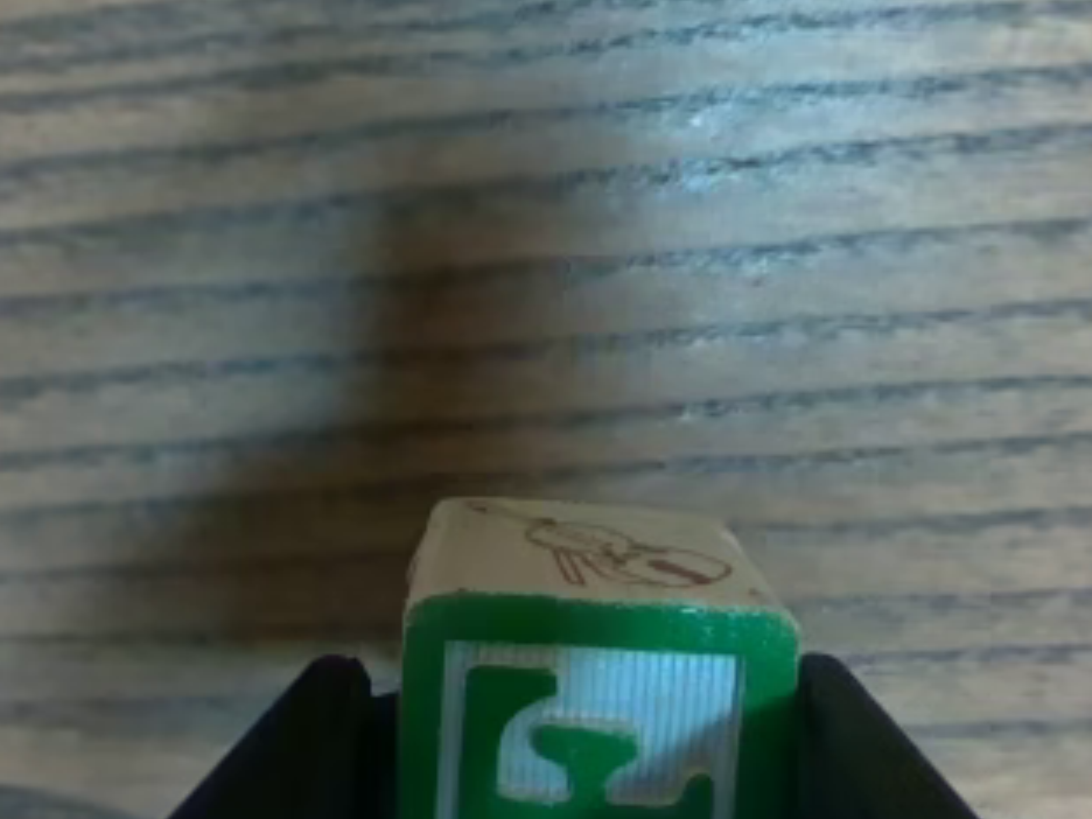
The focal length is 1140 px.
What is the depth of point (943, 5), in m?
0.113
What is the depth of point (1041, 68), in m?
0.113
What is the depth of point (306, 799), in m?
0.076
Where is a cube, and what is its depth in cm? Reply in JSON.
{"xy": [600, 635], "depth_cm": 7.9}
